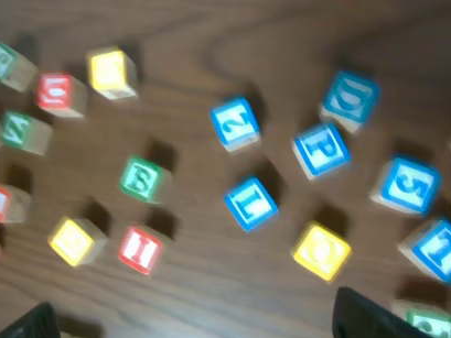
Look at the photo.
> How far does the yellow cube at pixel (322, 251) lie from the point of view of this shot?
I'd estimate 25.3 cm.
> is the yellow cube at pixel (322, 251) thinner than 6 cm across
yes
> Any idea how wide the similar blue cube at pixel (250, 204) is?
2.9 cm or so.
